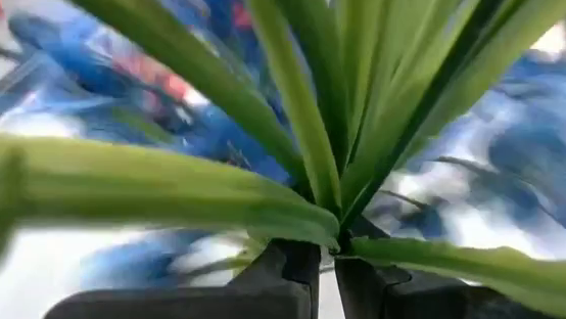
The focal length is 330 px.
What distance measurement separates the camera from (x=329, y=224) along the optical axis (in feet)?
0.298

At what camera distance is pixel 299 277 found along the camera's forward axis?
0.061m

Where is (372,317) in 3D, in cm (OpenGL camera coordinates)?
(1.8, -3.1, -6.4)

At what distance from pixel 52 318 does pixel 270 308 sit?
24mm

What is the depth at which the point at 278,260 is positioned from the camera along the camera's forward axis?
0.222 ft

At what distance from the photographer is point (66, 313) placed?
37mm

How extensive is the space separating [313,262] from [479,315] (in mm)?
37

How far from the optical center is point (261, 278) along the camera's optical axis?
0.060 metres

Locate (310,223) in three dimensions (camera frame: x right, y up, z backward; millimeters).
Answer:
(7, -17, -88)

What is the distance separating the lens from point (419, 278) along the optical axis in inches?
2.32

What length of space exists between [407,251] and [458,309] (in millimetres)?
37

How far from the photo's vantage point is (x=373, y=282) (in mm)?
62

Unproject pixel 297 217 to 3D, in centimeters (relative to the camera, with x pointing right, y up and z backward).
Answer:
(0.4, -1.5, -8.7)

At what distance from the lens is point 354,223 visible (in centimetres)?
8.8

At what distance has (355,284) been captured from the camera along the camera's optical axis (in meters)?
0.074
